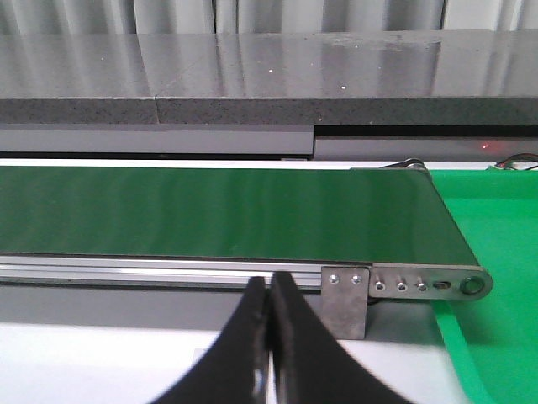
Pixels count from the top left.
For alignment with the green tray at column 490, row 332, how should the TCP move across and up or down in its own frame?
Go 16.5 cm right and 13.6 cm down.

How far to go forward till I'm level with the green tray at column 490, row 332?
Around 15.3 cm forward.

